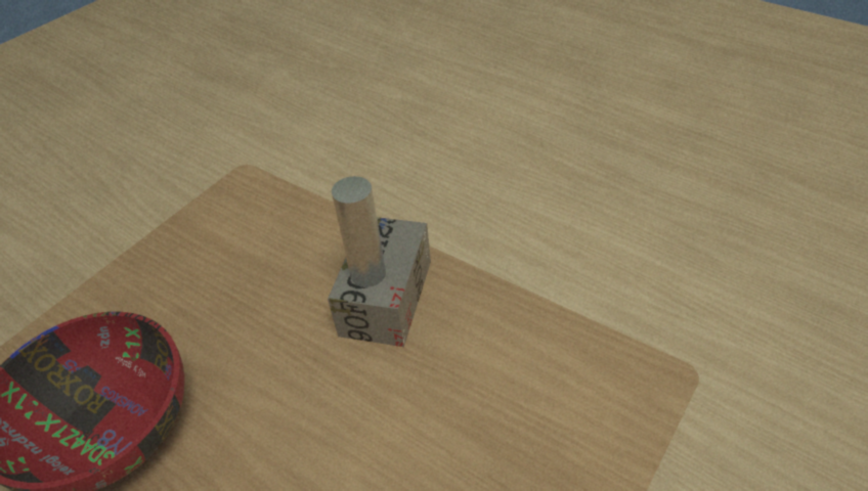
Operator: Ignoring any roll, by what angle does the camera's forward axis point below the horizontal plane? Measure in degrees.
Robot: 46°
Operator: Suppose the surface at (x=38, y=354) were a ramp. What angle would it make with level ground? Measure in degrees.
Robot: 81°
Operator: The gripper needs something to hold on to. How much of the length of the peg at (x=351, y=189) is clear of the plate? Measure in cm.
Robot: 6.1 cm
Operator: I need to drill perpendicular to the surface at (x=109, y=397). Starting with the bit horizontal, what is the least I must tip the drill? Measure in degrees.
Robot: 90°
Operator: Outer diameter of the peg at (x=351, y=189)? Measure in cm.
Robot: 1.9 cm
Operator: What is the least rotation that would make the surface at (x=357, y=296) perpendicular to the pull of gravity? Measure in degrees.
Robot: 1°
